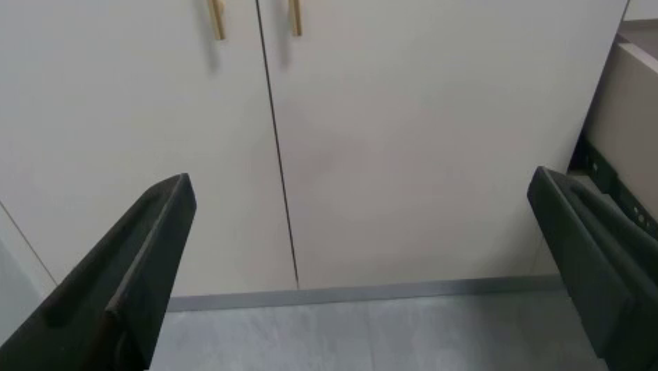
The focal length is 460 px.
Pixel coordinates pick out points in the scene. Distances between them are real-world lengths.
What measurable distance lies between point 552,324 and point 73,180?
2.792 ft

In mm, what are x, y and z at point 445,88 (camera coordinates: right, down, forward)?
(143, -118, 558)

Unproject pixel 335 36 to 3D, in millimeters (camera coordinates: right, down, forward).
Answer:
(7, -164, 508)

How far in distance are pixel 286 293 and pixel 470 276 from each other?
0.35m

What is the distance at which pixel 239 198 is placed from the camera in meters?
0.65

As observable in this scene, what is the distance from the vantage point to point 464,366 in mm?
786

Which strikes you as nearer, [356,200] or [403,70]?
[403,70]

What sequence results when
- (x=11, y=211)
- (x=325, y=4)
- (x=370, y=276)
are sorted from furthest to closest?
(x=370, y=276), (x=11, y=211), (x=325, y=4)

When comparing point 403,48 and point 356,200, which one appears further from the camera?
point 356,200

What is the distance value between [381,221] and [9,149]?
510 millimetres

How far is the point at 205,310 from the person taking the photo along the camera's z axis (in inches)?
35.59

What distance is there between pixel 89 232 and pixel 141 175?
0.14 m

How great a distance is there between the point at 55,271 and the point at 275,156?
0.42 metres

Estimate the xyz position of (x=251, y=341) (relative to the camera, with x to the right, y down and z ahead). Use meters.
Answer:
(-0.147, 0.296, 0.847)

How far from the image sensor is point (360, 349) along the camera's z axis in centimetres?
82.4

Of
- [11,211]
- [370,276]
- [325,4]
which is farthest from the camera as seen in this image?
[370,276]

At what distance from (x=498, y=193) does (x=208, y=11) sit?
0.47 metres

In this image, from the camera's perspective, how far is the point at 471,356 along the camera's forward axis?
80.0 cm

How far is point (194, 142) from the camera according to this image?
582mm

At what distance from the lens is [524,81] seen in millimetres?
558

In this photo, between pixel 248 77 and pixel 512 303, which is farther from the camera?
pixel 512 303

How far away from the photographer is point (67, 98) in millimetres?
530

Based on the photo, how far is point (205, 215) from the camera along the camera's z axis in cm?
66.1
